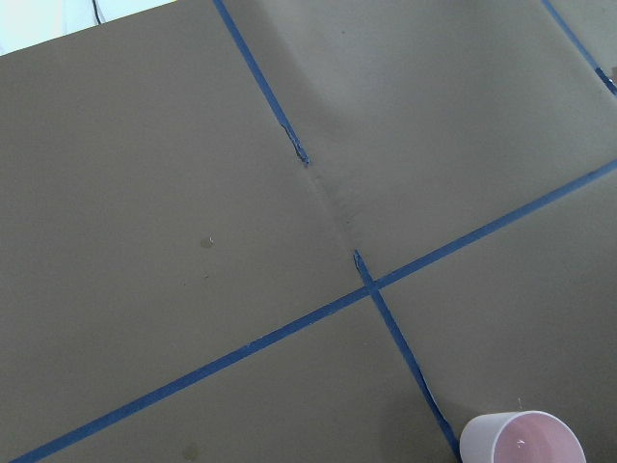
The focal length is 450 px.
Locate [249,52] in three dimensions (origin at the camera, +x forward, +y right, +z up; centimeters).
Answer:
(51.7, -6.9, 20.9)

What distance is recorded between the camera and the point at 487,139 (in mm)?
517

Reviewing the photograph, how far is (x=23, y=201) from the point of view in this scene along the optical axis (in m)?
0.44

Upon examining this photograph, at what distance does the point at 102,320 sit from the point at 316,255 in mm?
212

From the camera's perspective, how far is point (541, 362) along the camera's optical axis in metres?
0.45

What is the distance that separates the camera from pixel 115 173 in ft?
1.50

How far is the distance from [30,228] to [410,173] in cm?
39.1

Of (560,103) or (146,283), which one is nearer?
(146,283)

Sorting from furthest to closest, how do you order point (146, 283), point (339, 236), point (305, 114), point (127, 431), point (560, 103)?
point (560, 103)
point (305, 114)
point (339, 236)
point (146, 283)
point (127, 431)

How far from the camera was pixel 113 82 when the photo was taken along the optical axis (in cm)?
48.8

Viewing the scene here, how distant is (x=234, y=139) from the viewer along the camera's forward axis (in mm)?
484

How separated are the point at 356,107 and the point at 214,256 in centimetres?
23.2

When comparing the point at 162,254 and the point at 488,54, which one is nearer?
the point at 162,254

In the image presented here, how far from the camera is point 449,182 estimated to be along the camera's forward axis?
496 mm

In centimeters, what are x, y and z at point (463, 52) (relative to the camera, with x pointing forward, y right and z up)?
(54.9, 18.9, 22.3)

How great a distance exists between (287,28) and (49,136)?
291mm

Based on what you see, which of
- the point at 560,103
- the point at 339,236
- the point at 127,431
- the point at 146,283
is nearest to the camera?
the point at 127,431

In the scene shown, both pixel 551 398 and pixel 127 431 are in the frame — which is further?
pixel 551 398

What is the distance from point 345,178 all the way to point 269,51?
179 mm

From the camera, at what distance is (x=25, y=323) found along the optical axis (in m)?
0.41

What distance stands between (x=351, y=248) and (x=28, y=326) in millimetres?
312

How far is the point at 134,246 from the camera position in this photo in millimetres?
439

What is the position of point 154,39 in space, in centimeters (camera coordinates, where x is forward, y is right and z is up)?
(50.9, -17.5, 22.2)
